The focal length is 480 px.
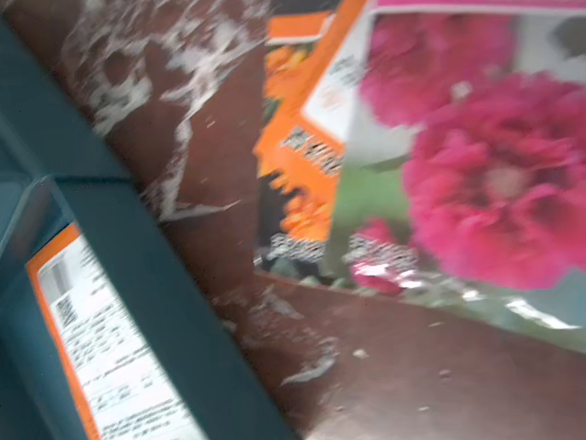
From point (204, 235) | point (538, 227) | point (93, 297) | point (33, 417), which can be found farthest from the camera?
point (33, 417)

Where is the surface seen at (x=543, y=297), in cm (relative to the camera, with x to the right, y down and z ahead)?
(8.8, 2.6, 18.9)

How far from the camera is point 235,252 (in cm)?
26.5

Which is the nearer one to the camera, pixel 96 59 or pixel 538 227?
pixel 538 227

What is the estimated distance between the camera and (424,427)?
0.229 meters

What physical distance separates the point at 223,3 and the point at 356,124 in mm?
104

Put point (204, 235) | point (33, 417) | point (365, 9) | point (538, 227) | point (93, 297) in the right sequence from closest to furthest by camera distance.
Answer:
point (538, 227)
point (365, 9)
point (204, 235)
point (93, 297)
point (33, 417)

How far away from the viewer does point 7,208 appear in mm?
218

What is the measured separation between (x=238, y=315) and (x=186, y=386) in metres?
0.059

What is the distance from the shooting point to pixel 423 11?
0.660ft

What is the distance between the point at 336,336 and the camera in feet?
0.802

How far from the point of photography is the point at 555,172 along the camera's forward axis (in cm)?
18.9

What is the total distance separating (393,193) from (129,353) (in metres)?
0.188

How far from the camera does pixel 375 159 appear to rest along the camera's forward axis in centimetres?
21.2

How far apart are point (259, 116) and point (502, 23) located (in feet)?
0.373

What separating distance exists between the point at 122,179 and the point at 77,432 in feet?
0.589

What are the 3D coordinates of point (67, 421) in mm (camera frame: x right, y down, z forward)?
(-165, 137, 327)

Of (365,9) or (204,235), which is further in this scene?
(204,235)

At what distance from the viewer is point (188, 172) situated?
275 mm

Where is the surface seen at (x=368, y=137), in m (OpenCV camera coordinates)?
(0.030, -0.032, 0.213)

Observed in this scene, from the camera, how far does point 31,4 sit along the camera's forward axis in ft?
1.063

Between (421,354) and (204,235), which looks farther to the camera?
(204,235)
